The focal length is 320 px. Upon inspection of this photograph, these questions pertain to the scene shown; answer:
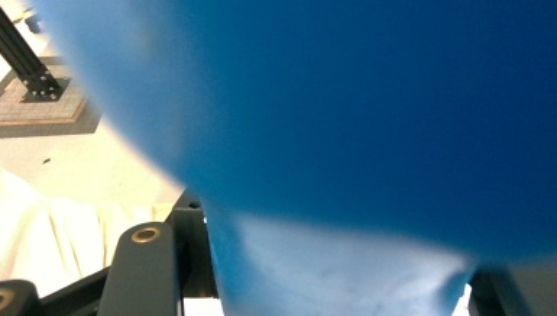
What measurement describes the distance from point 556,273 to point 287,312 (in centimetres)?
5.4

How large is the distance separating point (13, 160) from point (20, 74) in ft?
1.237

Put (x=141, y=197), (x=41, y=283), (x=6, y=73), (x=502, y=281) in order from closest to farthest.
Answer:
(x=502, y=281)
(x=41, y=283)
(x=141, y=197)
(x=6, y=73)

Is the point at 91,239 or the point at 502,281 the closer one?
the point at 502,281

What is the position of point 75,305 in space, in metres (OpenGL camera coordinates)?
(-0.042, -0.031, -0.066)

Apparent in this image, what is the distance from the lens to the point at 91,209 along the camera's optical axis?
43.6 centimetres

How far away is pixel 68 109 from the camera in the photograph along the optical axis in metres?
1.329

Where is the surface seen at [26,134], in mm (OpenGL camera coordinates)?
(-1009, 96, -1267)

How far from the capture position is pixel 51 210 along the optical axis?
0.396m

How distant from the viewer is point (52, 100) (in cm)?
136.7

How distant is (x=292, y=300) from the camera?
0.224 ft

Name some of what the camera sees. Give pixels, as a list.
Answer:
- blue bottle (382, 102)

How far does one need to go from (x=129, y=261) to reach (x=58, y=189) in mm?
1260

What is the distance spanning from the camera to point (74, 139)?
123.9 cm

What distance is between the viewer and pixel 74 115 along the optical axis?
4.309 ft

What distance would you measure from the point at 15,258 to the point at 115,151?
0.953 meters

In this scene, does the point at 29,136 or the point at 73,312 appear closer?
the point at 73,312

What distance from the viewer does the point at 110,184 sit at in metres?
1.097
